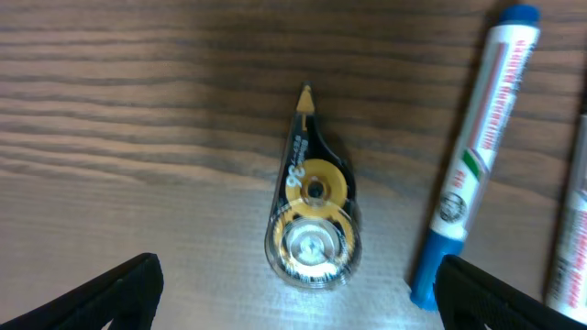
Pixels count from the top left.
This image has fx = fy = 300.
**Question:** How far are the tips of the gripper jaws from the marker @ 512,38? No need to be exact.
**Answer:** 5 in

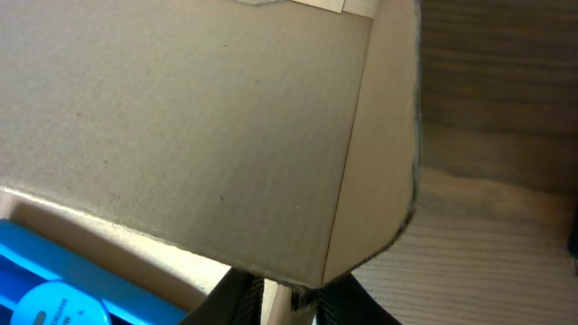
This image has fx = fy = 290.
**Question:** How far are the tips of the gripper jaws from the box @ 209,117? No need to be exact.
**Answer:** 2 in

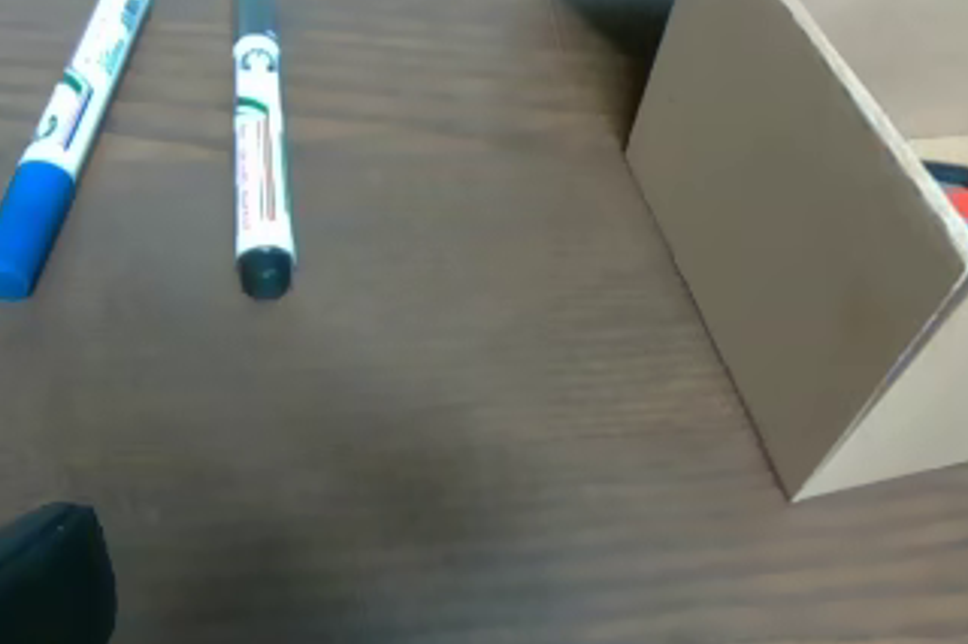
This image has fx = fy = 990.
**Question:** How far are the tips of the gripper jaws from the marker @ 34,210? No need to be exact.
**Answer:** 9 in

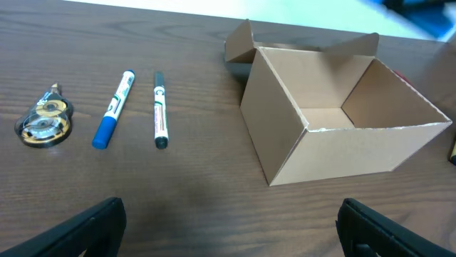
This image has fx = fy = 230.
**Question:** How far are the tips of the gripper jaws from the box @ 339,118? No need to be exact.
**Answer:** 13 in

